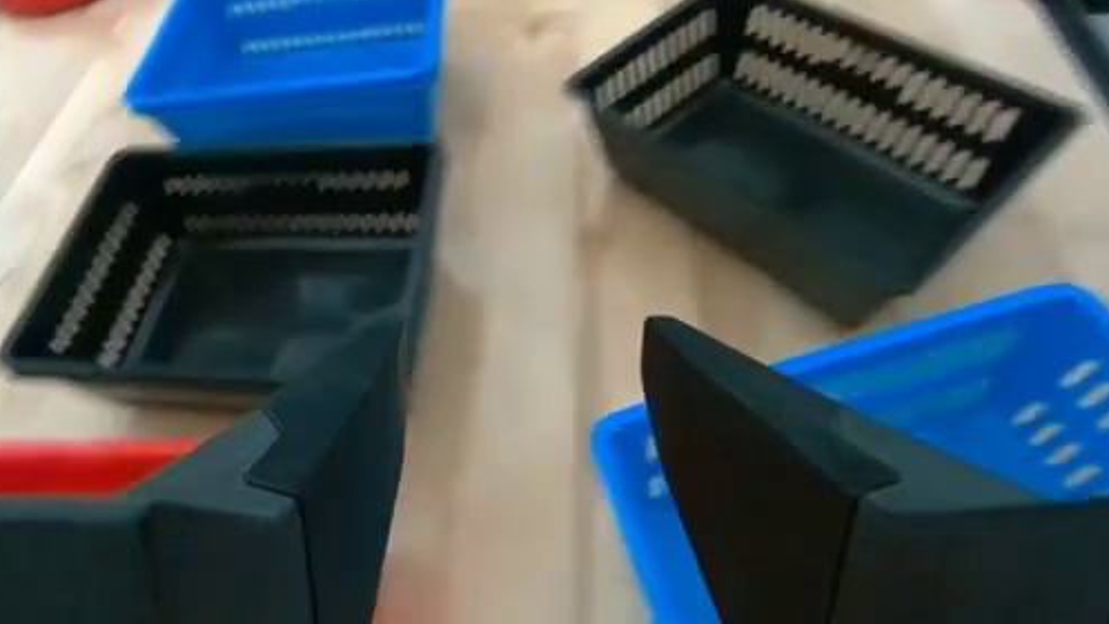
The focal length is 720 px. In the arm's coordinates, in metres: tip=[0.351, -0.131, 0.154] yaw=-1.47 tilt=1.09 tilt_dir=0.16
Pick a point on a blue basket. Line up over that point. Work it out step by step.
Blue basket: at (297, 45)
Where the gripper would land: below the picture
Error right in the picture: about -0.121 m
Error up in the picture: about 0.314 m
Picture right, in the arm's axes = (cos(yaw), sin(yaw)) = (cos(-1.47), sin(-1.47)) = (0.101, -0.995)
Picture up, in the arm's axes = (-sin(yaw), cos(yaw)) = (0.995, 0.101)
Move = error right * picture right + error up * picture up = -0.121 * (0.101, -0.995) + 0.314 * (0.995, 0.101) = (0.300, 0.152) m
New position = tip + move = (0.351, -0.131) + (0.300, 0.152) = (0.651, 0.021) m
Length of the move = sqrt(0.300^2 + 0.152^2) = 0.336 m
Lined up before the move (within 0.02 m)? 0.336 >= 0.02, so no
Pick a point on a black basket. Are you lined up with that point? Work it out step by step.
Black basket: at (820, 141)
Where the gripper would land: below the picture
Error right in the picture: about 0.145 m
Error up in the picture: about 0.197 m
Picture right, in the arm's axes = (cos(yaw), sin(yaw)) = (cos(-1.47), sin(-1.47)) = (0.101, -0.995)
Picture up, in the arm's axes = (-sin(yaw), cos(yaw)) = (0.995, 0.101)
Move = error right * picture right + error up * picture up = 0.145 * (0.101, -0.995) + 0.197 * (0.995, 0.101) = (0.211, -0.124) m
New position = tip + move = (0.351, -0.131) + (0.211, -0.124) = (0.562, -0.255) m
Length of the move = sqrt(0.211^2 + (-0.124)^2) = 0.245 m
Lined up (within 0.02 m)? 0.245 >= 0.02, so no
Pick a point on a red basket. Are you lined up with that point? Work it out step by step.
Red basket: at (79, 469)
Where the gripper would land: below the picture
Error right in the picture: about -0.139 m
Error up in the picture: about 0.035 m
Picture right, in the arm's axes = (cos(yaw), sin(yaw)) = (cos(-1.47), sin(-1.47)) = (0.101, -0.995)
Picture up, in the arm's axes = (-sin(yaw), cos(yaw)) = (0.995, 0.101)
Move = error right * picture right + error up * picture up = -0.139 * (0.101, -0.995) + 0.035 * (0.995, 0.101) = (0.021, 0.142) m
New position = tip + move = (0.351, -0.131) + (0.021, 0.142) = (0.372, 0.011) m
Length of the move = sqrt(0.021^2 + 0.142^2) = 0.144 m
Lined up (within 0.02 m)? 0.144 >= 0.02, so no
